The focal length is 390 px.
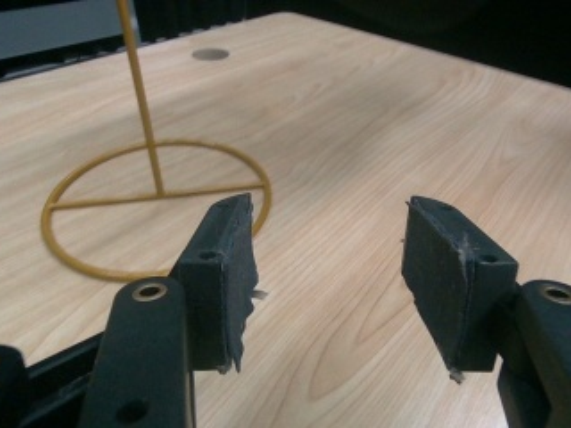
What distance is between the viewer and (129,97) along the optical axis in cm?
41.9

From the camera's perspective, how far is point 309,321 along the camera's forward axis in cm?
21.3

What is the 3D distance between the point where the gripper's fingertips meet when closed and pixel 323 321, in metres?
0.113

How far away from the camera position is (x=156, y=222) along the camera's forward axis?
0.887 ft

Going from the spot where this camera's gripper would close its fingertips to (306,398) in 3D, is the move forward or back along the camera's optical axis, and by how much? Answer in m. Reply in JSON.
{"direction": "forward", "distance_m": 0.068}

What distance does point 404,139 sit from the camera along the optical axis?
1.211 ft

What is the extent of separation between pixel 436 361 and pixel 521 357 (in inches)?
5.68

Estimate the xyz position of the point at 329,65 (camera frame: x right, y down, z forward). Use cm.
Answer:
(5.8, -19.8, 51.3)

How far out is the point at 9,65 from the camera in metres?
1.817

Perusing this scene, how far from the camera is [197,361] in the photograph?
0.081 metres

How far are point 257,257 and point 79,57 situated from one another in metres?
2.205

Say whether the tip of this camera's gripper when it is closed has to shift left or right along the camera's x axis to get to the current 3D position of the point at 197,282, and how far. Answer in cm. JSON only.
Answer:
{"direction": "left", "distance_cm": 2.9}

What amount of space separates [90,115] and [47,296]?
8.94 inches

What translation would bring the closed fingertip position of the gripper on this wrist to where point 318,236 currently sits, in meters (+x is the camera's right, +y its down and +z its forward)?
(0.010, 0.008, 0.152)

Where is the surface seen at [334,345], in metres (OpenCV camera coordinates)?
(0.026, 0.069, 0.202)

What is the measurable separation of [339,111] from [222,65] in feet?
0.608

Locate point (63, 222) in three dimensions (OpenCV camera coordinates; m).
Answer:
(-0.152, 0.006, 0.268)

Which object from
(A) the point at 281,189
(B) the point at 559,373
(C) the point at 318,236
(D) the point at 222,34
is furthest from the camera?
(D) the point at 222,34

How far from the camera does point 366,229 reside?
27.2 cm

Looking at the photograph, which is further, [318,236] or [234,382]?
[318,236]

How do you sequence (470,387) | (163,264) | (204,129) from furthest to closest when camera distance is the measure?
(204,129), (163,264), (470,387)

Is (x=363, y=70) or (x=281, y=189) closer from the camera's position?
(x=281, y=189)

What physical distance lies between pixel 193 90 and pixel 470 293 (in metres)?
0.418

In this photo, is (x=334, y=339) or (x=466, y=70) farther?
(x=466, y=70)

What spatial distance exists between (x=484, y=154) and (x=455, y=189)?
7.2 centimetres

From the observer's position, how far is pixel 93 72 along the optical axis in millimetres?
468

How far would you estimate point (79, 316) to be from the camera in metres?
0.212
